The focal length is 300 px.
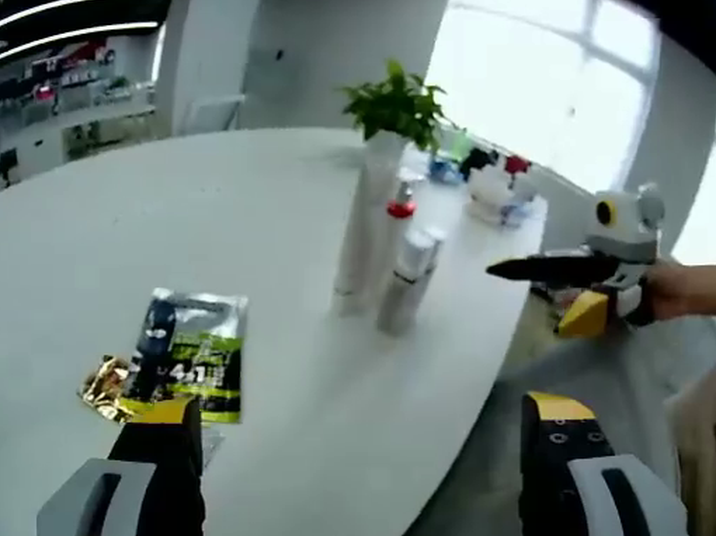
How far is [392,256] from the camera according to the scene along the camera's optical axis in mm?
360

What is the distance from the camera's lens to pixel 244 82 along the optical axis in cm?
280.8

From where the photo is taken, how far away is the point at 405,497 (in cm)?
18.8

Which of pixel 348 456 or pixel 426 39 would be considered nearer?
pixel 348 456

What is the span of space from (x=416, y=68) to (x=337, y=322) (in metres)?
2.46

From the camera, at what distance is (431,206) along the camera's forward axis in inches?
30.06

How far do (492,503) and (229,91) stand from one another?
3.13m

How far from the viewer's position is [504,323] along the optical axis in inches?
16.27

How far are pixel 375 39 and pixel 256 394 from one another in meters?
2.80

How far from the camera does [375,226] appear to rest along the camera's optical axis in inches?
11.88

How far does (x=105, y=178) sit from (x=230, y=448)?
0.72 metres

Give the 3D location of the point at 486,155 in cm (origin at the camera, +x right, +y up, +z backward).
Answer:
(56.5, 49.6, -115.4)

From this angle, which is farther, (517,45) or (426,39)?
(426,39)

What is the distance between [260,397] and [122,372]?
0.467 ft

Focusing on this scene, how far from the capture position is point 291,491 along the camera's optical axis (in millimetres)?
176

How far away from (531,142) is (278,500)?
2.37 metres

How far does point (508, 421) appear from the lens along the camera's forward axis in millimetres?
253

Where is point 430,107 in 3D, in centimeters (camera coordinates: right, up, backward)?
(24.3, 53.7, -87.1)

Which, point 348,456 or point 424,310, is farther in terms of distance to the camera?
point 424,310

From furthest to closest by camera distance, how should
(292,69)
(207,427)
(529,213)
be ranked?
1. (292,69)
2. (529,213)
3. (207,427)

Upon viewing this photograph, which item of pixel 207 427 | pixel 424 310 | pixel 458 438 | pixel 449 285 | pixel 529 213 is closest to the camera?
pixel 207 427

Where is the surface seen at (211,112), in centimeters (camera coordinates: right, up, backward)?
(-61.8, 66.3, -102.6)

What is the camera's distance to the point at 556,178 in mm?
1691
